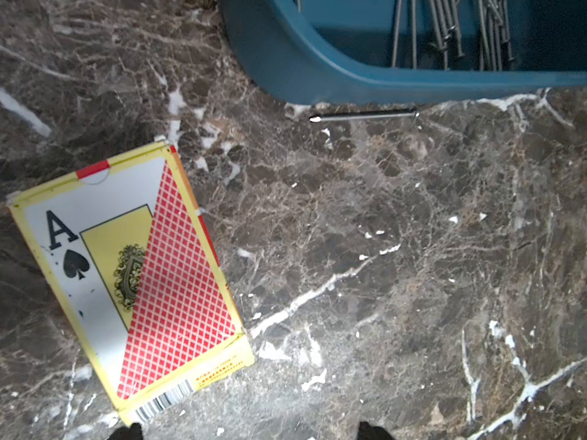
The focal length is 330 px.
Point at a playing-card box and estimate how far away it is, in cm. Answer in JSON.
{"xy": [112, 225], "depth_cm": 13.4}
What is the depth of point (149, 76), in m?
0.153
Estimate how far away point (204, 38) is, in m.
0.160
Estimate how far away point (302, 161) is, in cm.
18.4
